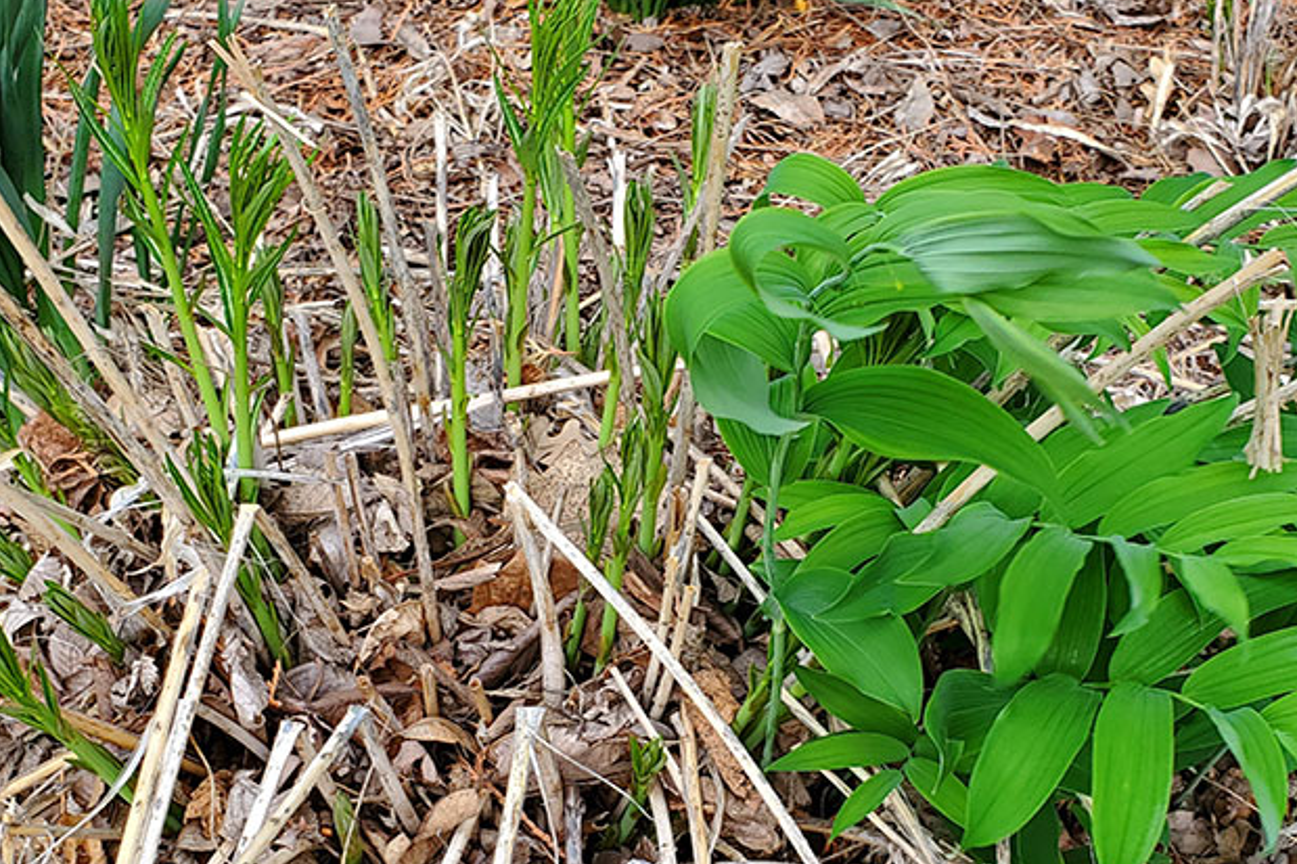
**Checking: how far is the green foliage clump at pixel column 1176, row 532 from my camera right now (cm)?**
approx. 74.0 centimeters

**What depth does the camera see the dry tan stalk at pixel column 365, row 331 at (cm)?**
approx. 98.3 centimeters

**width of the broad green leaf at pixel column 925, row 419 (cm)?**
approx. 3.8 centimeters

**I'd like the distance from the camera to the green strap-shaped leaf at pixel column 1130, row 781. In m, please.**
approx. 0.741 meters

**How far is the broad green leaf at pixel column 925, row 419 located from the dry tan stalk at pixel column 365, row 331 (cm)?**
approx. 39.6 centimeters

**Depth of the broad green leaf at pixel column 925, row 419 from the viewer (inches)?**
approx. 28.5 inches

